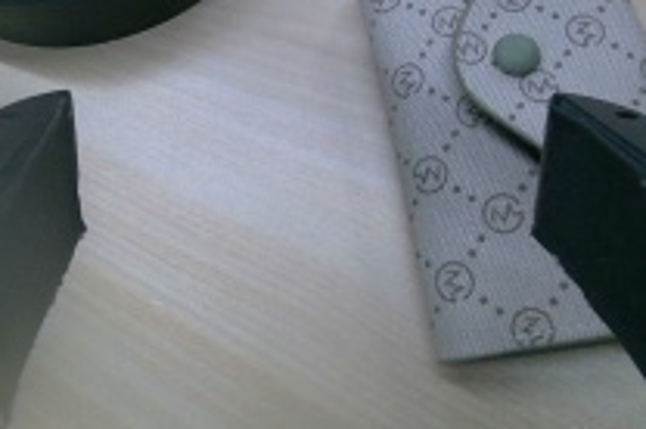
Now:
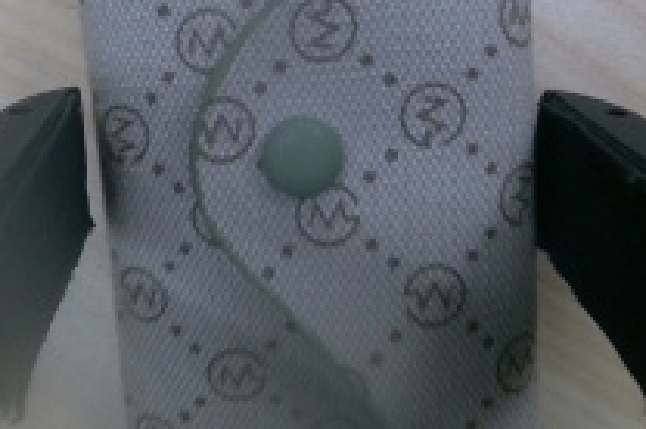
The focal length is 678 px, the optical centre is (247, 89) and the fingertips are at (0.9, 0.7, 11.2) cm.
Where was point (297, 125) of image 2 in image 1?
[510, 38]
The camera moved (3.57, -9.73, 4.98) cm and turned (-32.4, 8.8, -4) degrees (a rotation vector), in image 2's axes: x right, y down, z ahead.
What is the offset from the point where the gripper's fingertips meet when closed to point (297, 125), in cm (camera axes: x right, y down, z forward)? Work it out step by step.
Match in image 1: (510, 38)
Lens distortion: small
Corrected for the turn = (510, 38) rotated by (32.4, -8.8, 4) degrees = (457, -380)
Shift in y = -380 − 125 = -505 px
Pixels from centre = -380 − 89 = -469 px
Depth = (focal length × move down − pixels from centre × move ahead) ÷ shift = (678 × (-9.73) − (-469) × 4.98) ÷ (-505) = (-6596.94 − (-2335.62)) ÷ (-505) = -4261.32 ÷ (-505) = 8.4 cm
Right of the camera = (x − centre x) × depth ÷ focal length = (297 − 247) × 8.4 ÷ 678 = 0.6 cm
Down from the camera = (y − centre y) × depth ÷ focal length = (125 − 89) × 8.4 ÷ 678 = 0.4 cm
From the fingertips = (right, down, depth) − fingertips = (0.6, 0.4, 8.4) − (0.9, 0.7, 11.2) = (-0.3, -0.3, -2.8) cm
Between the fingers? maybe
